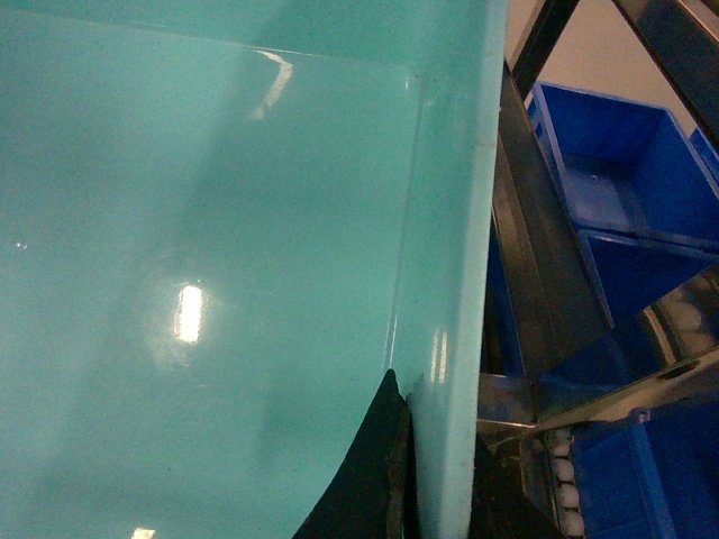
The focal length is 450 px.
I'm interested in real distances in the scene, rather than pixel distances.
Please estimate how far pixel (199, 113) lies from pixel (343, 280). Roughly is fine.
~4 inches

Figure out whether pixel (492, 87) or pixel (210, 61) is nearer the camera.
pixel (492, 87)

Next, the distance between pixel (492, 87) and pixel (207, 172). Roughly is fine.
~5 inches

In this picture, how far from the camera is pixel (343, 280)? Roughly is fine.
~7 inches

